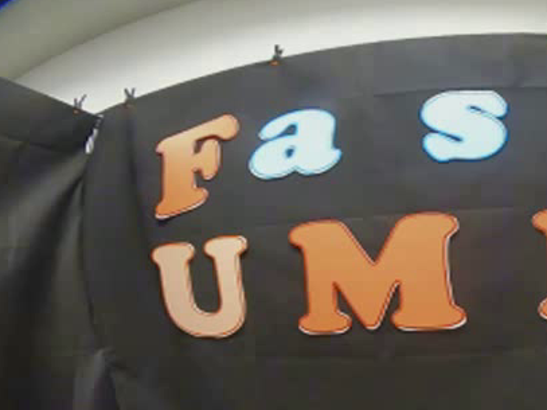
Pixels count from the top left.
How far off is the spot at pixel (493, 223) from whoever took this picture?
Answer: 71.9 cm
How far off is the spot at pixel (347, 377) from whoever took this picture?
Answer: 85.7 cm
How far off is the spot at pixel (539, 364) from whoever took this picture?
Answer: 59.6 cm
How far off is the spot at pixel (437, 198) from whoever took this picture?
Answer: 80.3 cm
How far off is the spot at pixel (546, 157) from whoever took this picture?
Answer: 68.1 cm
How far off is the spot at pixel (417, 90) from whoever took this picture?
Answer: 88.6 cm
